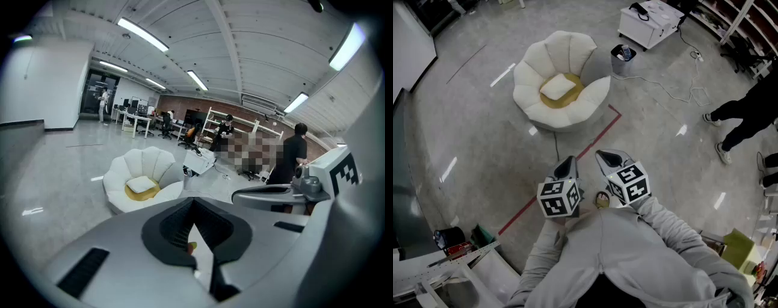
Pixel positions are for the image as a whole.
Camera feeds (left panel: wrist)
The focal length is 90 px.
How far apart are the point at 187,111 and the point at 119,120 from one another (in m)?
3.641

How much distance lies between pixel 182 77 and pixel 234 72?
2006 mm

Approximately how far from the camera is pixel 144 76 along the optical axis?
3.383m

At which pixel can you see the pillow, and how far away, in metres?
[139,183], 0.797 metres

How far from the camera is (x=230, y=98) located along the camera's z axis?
3740mm

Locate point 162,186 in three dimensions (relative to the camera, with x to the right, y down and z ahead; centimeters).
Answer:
(-32.9, 36.7, 94.5)

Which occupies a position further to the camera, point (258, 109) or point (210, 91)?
point (210, 91)

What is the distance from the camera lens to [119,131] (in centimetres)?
283.5

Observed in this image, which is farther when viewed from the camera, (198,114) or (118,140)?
(198,114)

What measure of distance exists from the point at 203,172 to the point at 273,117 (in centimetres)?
373.1

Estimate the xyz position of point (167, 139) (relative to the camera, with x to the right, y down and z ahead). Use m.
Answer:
(-1.142, -0.635, 4.045)

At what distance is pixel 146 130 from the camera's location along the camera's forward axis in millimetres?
3076

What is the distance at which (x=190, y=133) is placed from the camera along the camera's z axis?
3467 millimetres

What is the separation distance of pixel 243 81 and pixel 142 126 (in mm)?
4815

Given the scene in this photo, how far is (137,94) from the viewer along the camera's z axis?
446.6 centimetres

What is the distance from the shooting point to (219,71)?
2.193 metres

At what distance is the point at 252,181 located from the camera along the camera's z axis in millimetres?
2642

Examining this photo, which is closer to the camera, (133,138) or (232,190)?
(232,190)
